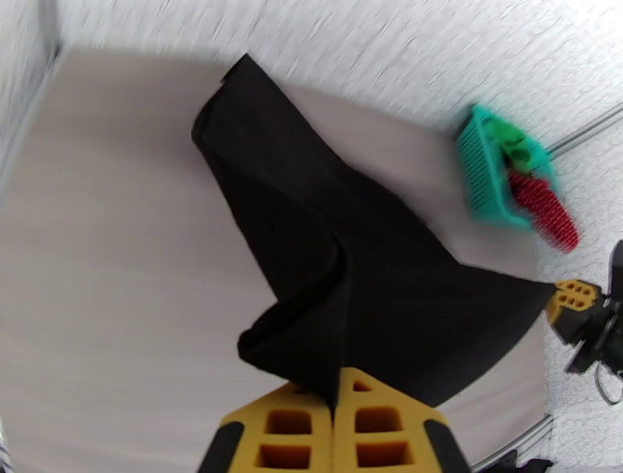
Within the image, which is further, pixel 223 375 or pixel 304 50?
pixel 304 50

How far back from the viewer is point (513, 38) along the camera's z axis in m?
0.418

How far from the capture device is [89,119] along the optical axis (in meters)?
0.343

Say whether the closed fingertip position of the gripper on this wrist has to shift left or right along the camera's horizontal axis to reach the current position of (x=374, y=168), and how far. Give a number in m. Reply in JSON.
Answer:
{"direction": "right", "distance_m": 0.084}

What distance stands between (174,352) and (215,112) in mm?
312

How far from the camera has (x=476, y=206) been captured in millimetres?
615

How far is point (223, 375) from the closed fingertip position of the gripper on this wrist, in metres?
0.299

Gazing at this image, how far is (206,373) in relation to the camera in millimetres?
330

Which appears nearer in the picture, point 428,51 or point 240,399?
point 240,399

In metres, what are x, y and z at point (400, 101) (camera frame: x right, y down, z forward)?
(0.153, -0.252, 0.598)

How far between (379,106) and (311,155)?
0.232 meters

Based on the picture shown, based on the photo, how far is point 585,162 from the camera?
2.086ft

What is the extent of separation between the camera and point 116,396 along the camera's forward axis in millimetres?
268

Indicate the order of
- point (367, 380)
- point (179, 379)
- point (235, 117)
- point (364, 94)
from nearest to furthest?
point (367, 380)
point (179, 379)
point (235, 117)
point (364, 94)

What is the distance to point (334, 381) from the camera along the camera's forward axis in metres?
0.073

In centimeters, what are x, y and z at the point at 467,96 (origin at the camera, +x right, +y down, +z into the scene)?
(29.3, -26.9, 57.4)

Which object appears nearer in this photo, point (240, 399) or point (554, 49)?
point (240, 399)

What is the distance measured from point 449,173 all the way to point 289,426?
2.184ft

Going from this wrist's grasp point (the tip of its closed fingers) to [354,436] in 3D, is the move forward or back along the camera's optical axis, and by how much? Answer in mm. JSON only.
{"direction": "back", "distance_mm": 34}

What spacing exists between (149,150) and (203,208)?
0.369ft

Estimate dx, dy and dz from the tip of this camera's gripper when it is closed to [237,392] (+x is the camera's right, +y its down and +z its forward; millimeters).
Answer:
(-103, 142, 247)

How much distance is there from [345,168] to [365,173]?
44 millimetres

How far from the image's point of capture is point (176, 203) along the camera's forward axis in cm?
37.6

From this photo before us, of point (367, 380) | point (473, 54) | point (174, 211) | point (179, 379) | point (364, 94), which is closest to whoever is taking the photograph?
point (367, 380)

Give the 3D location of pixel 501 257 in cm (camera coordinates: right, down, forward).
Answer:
(39.9, 6.1, 65.3)

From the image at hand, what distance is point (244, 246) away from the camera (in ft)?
1.319

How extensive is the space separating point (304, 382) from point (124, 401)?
1.088 feet
